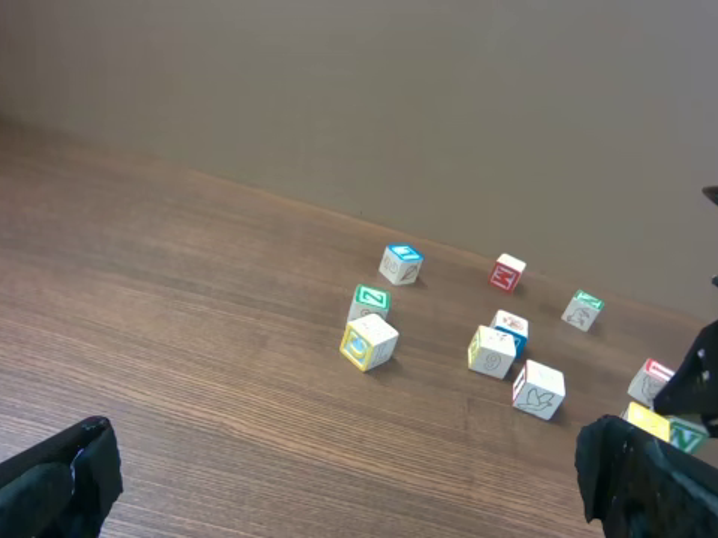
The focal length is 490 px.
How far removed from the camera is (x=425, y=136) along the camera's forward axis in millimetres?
575

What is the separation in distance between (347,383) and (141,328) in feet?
0.517

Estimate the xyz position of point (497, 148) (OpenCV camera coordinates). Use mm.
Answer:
(162, -141, 570)

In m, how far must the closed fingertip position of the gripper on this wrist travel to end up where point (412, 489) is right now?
0.228

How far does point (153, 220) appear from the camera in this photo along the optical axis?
1.619ft

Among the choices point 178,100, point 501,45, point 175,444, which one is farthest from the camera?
point 178,100

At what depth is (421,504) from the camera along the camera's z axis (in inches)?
11.37

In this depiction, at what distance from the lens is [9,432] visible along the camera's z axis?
0.261m

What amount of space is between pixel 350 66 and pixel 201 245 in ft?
0.865

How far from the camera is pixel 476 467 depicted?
0.324 m

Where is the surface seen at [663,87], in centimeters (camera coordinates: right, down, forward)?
(32.7, -19.6, 51.8)

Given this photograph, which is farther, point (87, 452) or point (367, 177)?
point (367, 177)

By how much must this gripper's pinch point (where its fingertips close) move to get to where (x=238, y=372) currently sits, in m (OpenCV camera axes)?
(-0.084, 0.039, 0.247)

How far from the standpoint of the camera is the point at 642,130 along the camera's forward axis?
0.540m

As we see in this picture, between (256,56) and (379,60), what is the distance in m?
0.142

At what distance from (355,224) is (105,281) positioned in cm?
30.8

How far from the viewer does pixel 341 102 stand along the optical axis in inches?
22.41

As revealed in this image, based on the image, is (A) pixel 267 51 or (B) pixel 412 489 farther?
(A) pixel 267 51

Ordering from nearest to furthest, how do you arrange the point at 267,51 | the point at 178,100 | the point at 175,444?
the point at 175,444 → the point at 267,51 → the point at 178,100

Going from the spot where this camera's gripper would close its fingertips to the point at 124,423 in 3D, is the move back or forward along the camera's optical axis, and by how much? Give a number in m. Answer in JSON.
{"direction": "forward", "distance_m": 0.189}

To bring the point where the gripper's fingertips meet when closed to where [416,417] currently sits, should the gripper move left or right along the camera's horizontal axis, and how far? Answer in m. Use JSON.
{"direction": "right", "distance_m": 0.042}

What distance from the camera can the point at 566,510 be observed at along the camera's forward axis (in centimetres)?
31.1

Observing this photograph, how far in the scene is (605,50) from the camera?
509mm

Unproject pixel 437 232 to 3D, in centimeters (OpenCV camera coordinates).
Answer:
(10.1, -4.7, 63.0)

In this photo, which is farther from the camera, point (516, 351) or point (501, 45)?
point (501, 45)

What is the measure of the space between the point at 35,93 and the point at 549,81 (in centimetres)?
62.8

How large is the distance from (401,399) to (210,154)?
421 millimetres
